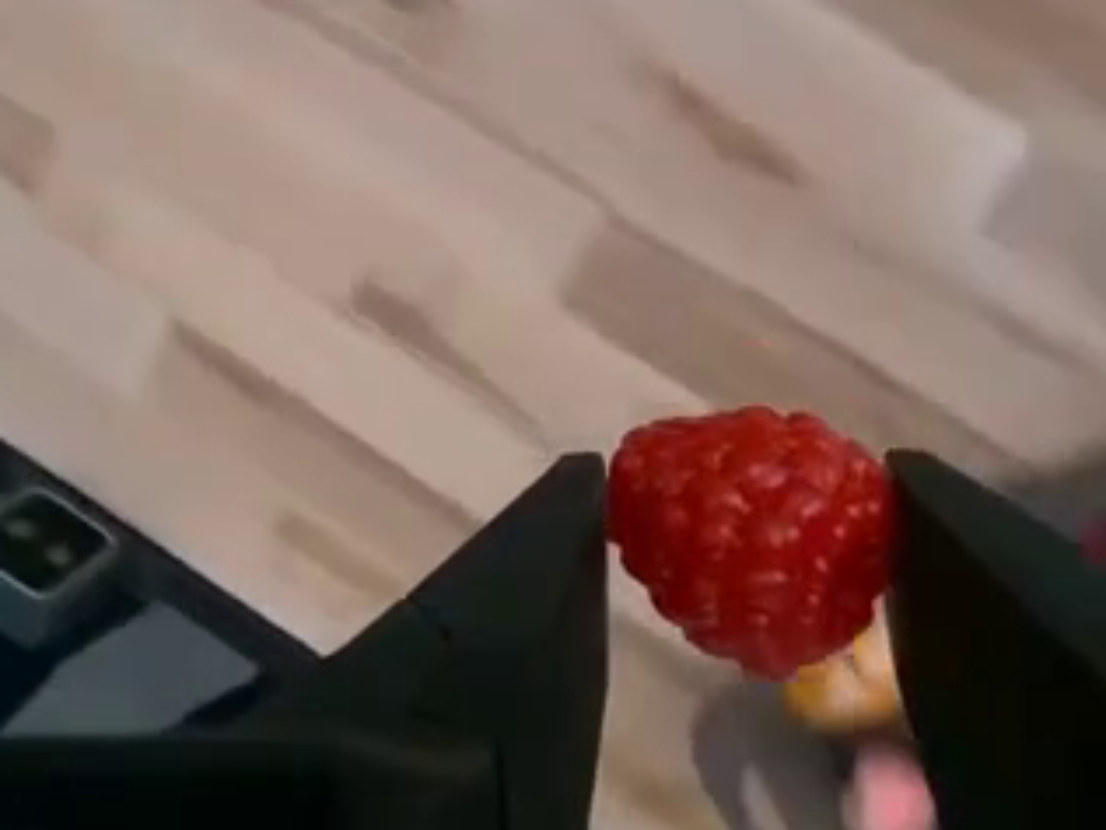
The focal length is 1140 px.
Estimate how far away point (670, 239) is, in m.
0.370
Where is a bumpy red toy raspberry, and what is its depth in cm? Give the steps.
Location: (750, 499)
Endpoints: (749, 407), (749, 670)
Size in pixels = 670 − 407 = 263 px
Real size ≈ 2.3 cm
Depth = focal length × real size / size in pixels = 1140 × 2.3 / 263 = 10.0 cm
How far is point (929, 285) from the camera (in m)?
0.358
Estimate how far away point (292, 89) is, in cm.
38.7
